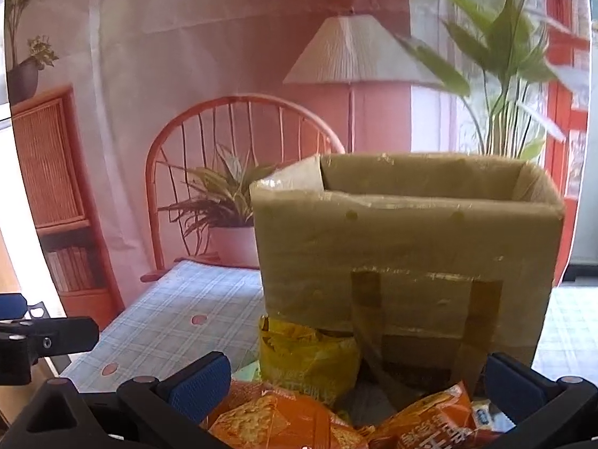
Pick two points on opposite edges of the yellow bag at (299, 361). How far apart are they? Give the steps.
True size ≈ 10.1 cm
Opposite edges: (259, 353), (358, 373)
Size in the image = √((358 − 259)² + (373 − 353)²) = 101 px
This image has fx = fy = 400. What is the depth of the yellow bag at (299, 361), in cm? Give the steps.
Depth = focal length × true size ÷ size in the image = 400 × 10.1 ÷ 101 = 40.0 cm
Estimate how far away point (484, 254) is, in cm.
32.9
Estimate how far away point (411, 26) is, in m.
0.608
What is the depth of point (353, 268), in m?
0.371
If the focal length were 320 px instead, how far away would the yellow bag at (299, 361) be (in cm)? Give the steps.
Depth = focal length × true size ÷ size in the image = 320 × 10.1 ÷ 101 = 32.0 cm
